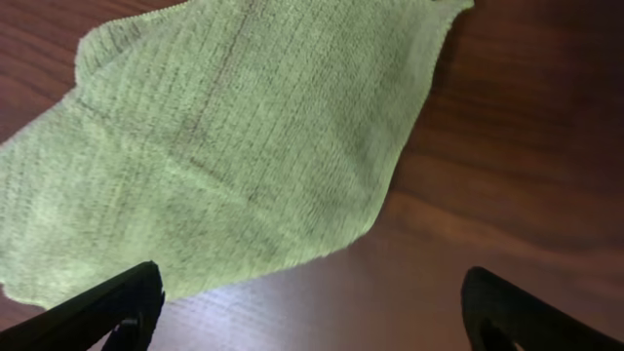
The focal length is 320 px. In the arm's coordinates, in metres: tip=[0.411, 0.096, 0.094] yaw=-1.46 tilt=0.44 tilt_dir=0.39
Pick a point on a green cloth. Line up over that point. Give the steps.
Green cloth: at (205, 165)
Spot straight below the gripper: (331, 229)
Gap right in the picture ≈ -0.082 m
Gap up in the picture ≈ 0.040 m
Picture right, in the arm's axes = (cos(yaw), sin(yaw)) = (cos(-1.46), sin(-1.46)) = (0.111, -0.994)
Picture up, in the arm's axes = (-sin(yaw), cos(yaw)) = (0.994, 0.111)
Move = gap right × picture right + gap up × picture up = -0.082 × (0.111, -0.994) + 0.040 × (0.994, 0.111) = (0.031, 0.086) m
Goal = tip + move = (0.411, 0.096) + (0.031, 0.086) = (0.442, 0.182) m
Length of the move = √(0.031² + 0.086²) = 0.091 m
Lined up to begin with (within 0.02 m)? 0.091 ≥ 0.02, so no
